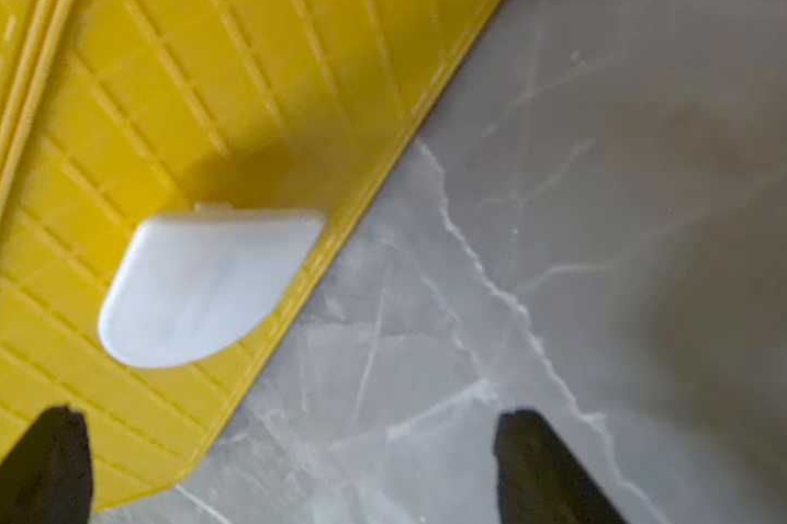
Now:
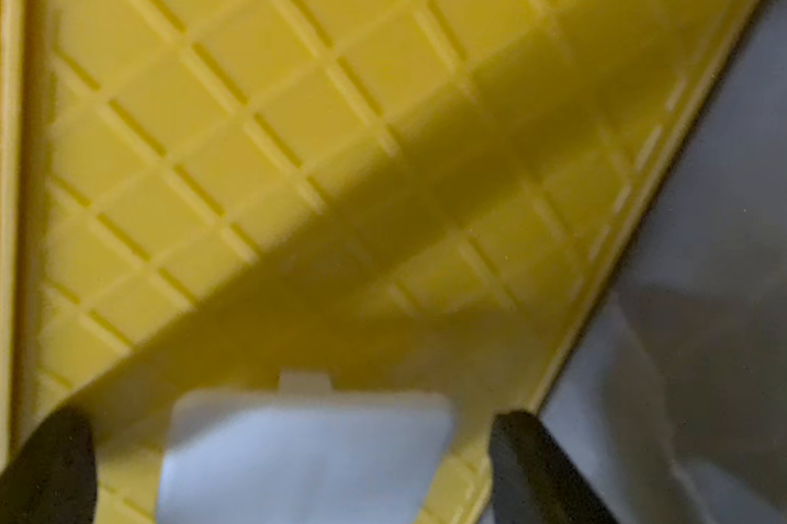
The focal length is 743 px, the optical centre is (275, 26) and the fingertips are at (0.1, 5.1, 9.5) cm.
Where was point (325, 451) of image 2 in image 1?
[234, 253]
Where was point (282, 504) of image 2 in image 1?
[196, 297]
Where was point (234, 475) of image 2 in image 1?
[169, 276]
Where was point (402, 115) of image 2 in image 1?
[323, 14]
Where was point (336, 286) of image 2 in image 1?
[251, 136]
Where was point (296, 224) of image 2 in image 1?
[237, 90]
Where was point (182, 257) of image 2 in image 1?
[151, 115]
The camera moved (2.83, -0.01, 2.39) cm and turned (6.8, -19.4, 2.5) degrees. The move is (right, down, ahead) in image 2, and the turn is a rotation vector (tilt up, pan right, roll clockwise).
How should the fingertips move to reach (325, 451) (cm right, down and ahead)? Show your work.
In image 1: (234, 253)
Lens distortion: small
Corrected for the turn = (234, 253) rotated by (-6.8, 19.4, -2.5) degrees = (509, 363)
Parallax in x = 509 - 325 = 184 px
Pixels from centre = 509 - 275 = 234 px
Depth = (focal length × move right - pixels from centre × move ahead) / parallax = (743 × 2.83 - 234 × 2.39) / 184 = (2102.69 - 559.26) / 184 = 1543.43 / 184 = 8.4 cm
Right of the camera ≈ 0.6 cm
Down from the camera ≈ 4.5 cm
Offset = (right, down, depth) - fingertips = (0.6, 4.5, 8.4) - (0.1, 5.1, 9.5) = (0.5, -0.6, -1.1) cm
Between the fingers? maybe
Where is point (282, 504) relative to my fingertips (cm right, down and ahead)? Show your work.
In image 1: (196, 297)
Lens distortion: small
Corrected for the turn = (196, 297) rotated by (-6.8, 19.4, -2.5) degrees = (469, 409)
Parallax in x = 469 - 282 = 187 px
Pixels from centre = 469 - 275 = 194 px
Depth = (focal length × move right - pixels from centre × move ahead) / parallax = (743 × 2.83 - 194 × 2.39) / 187 = (2102.69 - 463.66) / 187 = 1639.03 / 187 = 8.8 cm
Right of the camera ≈ 0.1 cm
Down from the camera ≈ 5.3 cm
Offset = (right, down, depth) - fingertips = (0.1, 5.3, 8.8) - (0.1, 5.1, 9.5) = (0.0, 0.2, -0.7) cm
Between the fingers? yes
